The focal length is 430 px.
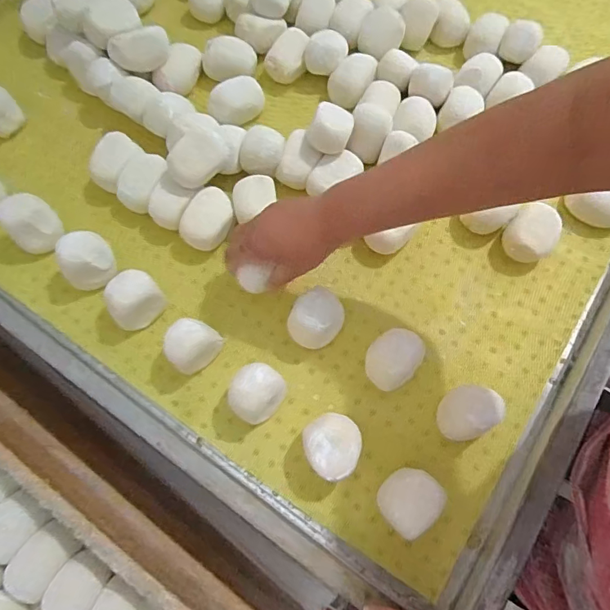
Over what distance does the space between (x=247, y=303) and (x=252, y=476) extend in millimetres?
193

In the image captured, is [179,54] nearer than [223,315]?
No

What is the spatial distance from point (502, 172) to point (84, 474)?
20.81 inches

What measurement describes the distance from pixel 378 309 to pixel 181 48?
0.44 metres

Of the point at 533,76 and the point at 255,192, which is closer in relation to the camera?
the point at 255,192

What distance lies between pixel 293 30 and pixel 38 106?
0.38 metres

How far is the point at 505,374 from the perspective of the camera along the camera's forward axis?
0.49 m

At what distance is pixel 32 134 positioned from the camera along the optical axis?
0.60 m

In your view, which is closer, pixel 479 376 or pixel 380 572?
pixel 380 572

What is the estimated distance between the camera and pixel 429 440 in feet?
1.52

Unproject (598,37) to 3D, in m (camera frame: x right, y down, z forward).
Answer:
(0.445, -0.405, 0.655)

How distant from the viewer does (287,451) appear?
18.06 inches

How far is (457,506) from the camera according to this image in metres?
0.44

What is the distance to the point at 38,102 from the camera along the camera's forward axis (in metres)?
0.61

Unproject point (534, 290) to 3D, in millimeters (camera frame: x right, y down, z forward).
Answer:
(280, -18, 526)

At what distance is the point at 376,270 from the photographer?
1.742ft

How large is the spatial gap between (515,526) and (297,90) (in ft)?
1.94

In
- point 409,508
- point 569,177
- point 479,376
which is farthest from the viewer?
point 479,376

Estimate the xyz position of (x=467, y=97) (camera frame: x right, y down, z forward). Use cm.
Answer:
(22.0, -28.0, 58.3)

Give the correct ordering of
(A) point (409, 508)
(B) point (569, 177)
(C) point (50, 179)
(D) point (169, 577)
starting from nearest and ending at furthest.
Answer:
(B) point (569, 177) → (A) point (409, 508) → (D) point (169, 577) → (C) point (50, 179)

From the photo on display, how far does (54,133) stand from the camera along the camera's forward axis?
1.972 ft

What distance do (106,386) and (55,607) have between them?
22.2 cm

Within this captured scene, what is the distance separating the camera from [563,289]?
0.52 metres
